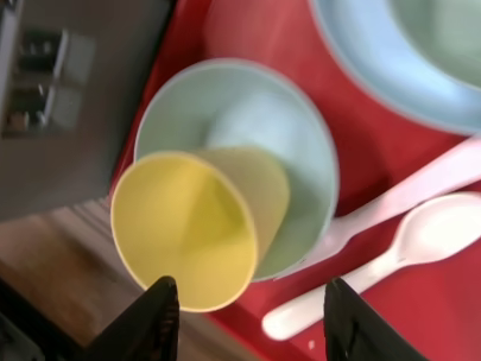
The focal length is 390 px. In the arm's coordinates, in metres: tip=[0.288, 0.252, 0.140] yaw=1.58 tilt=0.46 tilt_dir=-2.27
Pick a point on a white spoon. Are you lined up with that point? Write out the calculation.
White spoon: at (445, 225)
Spot straight below the gripper: (325, 197)
Offset right in the image ≈ 0.058 m
Offset up in the image ≈ -0.018 m
Image right, in the arm's axes = (cos(yaw), sin(yaw)) = (cos(1.58), sin(1.58)) = (-0.009, 1.000)
Image up, in the arm's axes = (-sin(yaw), cos(yaw)) = (-1.000, -0.009)
Move = offset right × image right + offset up × image up = 0.058 × (-0.009, 1.000) + (-0.018) × (-1.000, -0.009) = (0.017, 0.058) m
New position = tip + move = (0.288, 0.252) + (0.017, 0.058) = (0.305, 0.310) m
Distance to move = √(0.017² + 0.058²) = 0.060 m
Lined up (within 0.02 m)? 0.060 ≥ 0.02, so no
